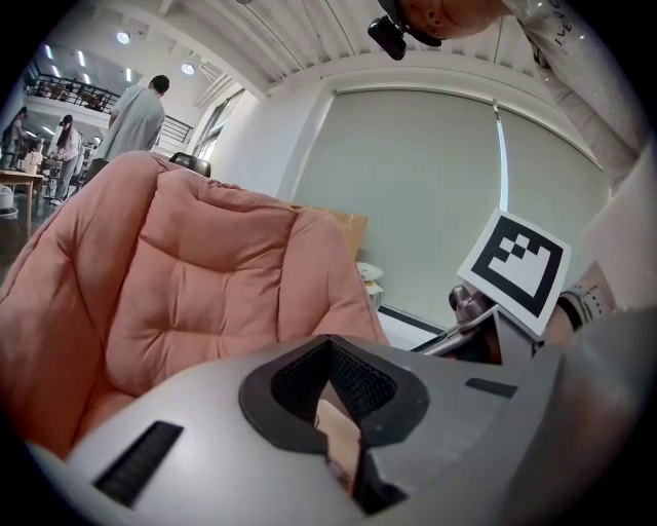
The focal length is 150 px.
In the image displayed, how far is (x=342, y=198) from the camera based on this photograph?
4.056 ft

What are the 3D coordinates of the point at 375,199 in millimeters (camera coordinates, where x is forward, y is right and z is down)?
(1117, 380, -473)

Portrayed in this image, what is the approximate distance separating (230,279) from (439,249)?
3.786 ft

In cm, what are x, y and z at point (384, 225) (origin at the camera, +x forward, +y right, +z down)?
(108.2, 43.0, -26.2)

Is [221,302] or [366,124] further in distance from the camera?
[366,124]

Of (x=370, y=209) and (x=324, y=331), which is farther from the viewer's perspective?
(x=370, y=209)

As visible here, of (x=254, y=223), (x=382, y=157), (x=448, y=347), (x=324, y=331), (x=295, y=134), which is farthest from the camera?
(x=295, y=134)

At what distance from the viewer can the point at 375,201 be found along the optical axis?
111.6 centimetres

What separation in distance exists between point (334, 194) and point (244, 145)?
1.55m

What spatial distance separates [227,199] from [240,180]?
1.72 metres

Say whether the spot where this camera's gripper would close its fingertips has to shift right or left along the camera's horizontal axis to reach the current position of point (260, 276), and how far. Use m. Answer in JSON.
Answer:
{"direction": "left", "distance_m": 0.155}

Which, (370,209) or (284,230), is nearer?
(284,230)

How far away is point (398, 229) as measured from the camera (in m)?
1.03

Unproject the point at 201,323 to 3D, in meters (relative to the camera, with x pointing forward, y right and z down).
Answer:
(0.244, -0.243, 0.122)

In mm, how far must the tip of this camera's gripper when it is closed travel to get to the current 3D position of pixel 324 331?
163

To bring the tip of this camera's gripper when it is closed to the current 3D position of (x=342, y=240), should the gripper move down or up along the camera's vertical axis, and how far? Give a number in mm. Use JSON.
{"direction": "up", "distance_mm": 106}

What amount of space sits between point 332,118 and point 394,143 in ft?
2.65

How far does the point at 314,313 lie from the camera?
0.30m

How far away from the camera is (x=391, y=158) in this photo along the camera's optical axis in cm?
105.8

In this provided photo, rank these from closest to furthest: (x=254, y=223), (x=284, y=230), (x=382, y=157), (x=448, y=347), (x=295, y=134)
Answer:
(x=448, y=347) → (x=254, y=223) → (x=284, y=230) → (x=382, y=157) → (x=295, y=134)

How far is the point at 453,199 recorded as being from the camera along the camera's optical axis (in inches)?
33.90

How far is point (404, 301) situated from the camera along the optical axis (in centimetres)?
100.6

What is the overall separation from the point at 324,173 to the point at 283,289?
1325 mm

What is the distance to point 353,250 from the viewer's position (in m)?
0.92

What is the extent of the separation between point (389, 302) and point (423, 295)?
0.24 metres

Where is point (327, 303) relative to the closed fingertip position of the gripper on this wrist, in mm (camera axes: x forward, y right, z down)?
(194, -4, 32)

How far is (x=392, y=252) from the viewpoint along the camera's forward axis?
105.2cm
